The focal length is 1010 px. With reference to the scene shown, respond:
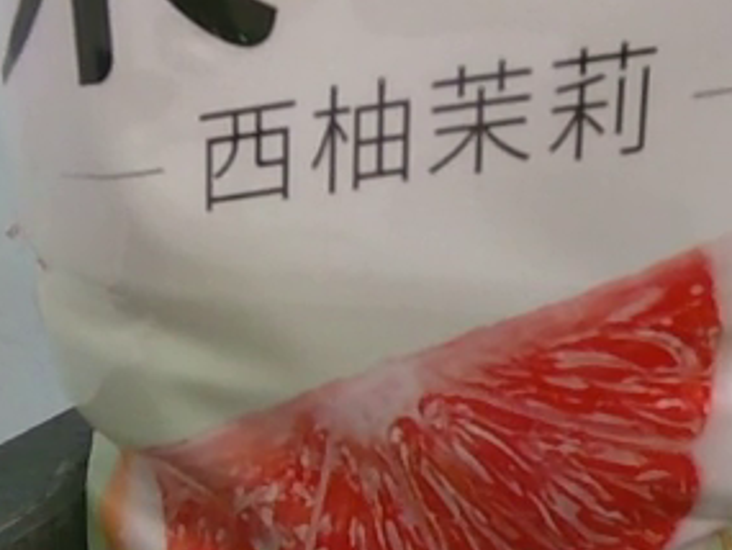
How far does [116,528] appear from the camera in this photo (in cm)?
8.5

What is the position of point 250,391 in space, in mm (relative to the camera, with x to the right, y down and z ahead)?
(-8, 8, 75)

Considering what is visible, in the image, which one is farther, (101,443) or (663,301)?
(101,443)

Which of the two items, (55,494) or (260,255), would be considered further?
(55,494)

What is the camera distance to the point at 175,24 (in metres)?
0.064

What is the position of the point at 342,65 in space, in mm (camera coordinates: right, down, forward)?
(-1, -13, 64)

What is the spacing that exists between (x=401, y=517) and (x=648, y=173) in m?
0.031

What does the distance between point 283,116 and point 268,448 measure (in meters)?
0.025

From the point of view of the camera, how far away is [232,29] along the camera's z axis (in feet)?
0.210

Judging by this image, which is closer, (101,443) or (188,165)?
(188,165)

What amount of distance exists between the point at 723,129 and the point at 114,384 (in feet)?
0.156

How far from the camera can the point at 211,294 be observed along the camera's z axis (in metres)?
0.071

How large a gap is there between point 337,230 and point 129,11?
0.019 m

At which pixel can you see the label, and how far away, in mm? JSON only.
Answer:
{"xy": [466, 65], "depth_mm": 63}

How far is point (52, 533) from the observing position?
84mm

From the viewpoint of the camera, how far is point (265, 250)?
6.9 centimetres

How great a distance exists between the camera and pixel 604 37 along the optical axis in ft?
0.200

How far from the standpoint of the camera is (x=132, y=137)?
6.8 cm
